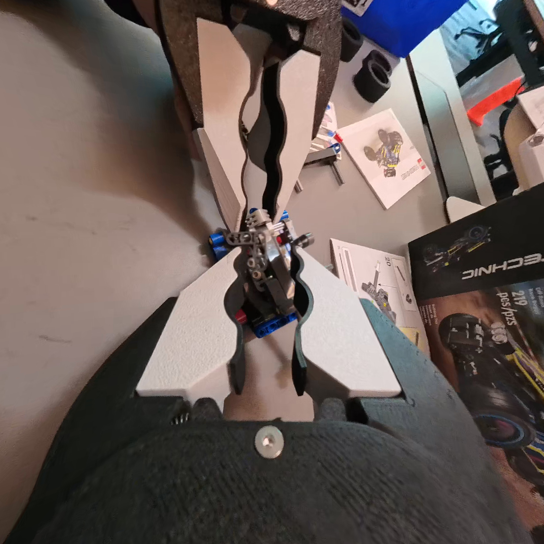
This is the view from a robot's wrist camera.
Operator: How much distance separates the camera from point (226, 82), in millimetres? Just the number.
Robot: 115
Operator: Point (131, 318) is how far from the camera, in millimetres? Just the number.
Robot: 138
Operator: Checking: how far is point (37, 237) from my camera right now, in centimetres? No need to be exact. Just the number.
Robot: 13
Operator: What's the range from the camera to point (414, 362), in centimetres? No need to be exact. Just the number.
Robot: 7
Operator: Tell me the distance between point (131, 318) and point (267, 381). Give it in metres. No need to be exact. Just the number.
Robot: 0.09
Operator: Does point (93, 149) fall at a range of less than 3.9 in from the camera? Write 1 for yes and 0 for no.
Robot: 0
